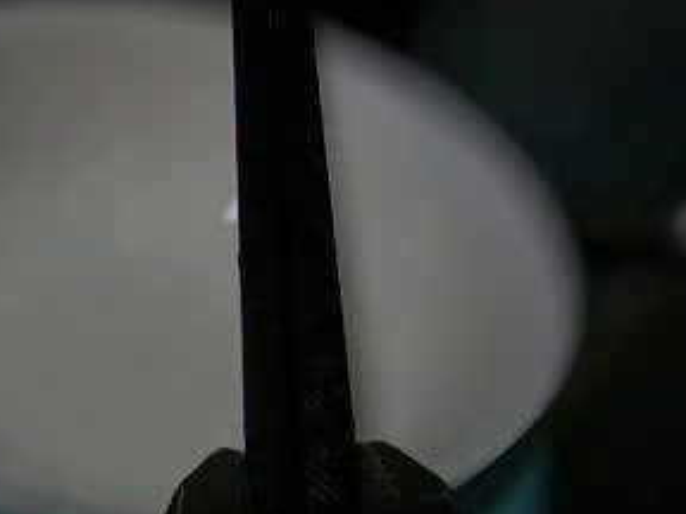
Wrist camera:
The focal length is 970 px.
estimated depth of the thin dark stick-like utensil @ (277, 229) (mm)	128
the spot at pixel (317, 205) range from camera (mm)	134
sensor-to-spot at pixel (296, 241) distance (mm)	126
depth reading for the spot at pixel (606, 105) (mm)	298
true distance the thin dark stick-like utensil @ (277, 229) to the spot at pixel (477, 296) (mm)	85
nearer to lens (the spot at pixel (477, 296) / the spot at pixel (260, 258))	spot at pixel (260, 258)
sensor-to-spot at pixel (549, 82) distance (mm)	300
the spot at pixel (610, 108) z distance from camera (mm)	298
